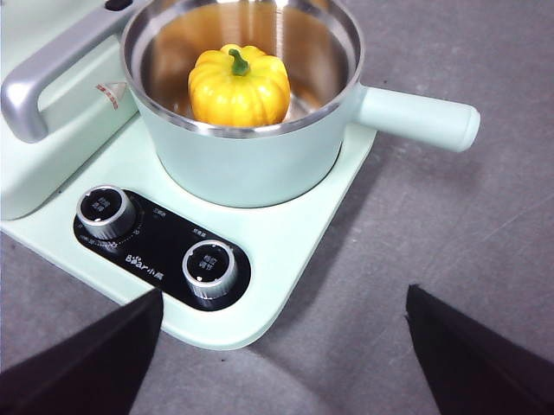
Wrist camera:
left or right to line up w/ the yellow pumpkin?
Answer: Left, as far as I can tell.
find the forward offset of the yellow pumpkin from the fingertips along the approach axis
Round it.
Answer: 19 centimetres from the fingertips.
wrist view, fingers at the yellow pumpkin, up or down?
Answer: Nudge it up.
